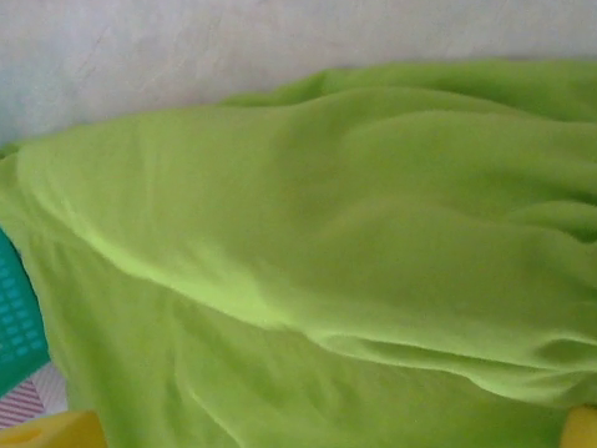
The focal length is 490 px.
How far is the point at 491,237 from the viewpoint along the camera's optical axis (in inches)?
4.14

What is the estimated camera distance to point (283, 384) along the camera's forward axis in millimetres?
187

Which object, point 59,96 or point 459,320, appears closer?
point 459,320

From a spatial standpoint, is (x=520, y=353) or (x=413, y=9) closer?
(x=520, y=353)

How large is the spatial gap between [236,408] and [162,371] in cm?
8.1

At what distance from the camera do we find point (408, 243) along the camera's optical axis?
0.115 meters

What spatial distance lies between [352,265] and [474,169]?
37 mm

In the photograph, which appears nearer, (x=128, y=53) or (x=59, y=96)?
(x=128, y=53)

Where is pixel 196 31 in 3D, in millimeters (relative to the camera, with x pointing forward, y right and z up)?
(197, -40, 75)

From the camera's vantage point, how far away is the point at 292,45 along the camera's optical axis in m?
0.165

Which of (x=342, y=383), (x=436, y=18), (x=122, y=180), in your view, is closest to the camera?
(x=436, y=18)

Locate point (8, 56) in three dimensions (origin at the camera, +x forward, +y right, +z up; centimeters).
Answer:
(34.6, -19.6, 11.3)

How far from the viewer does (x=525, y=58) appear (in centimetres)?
11.5

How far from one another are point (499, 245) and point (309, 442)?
0.364 feet

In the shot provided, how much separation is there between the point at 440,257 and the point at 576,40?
5.6 cm

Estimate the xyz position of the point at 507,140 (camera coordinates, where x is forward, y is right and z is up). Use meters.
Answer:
(0.110, 0.048, 0.019)

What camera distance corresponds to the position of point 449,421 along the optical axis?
140 mm

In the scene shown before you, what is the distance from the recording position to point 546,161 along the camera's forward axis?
10.5cm

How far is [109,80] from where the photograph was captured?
0.845ft

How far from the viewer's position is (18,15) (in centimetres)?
31.2

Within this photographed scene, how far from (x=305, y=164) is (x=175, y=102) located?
4.21 inches

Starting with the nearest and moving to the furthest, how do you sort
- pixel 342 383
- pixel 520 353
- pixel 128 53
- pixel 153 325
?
pixel 520 353 → pixel 342 383 → pixel 128 53 → pixel 153 325

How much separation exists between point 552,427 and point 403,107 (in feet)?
0.308
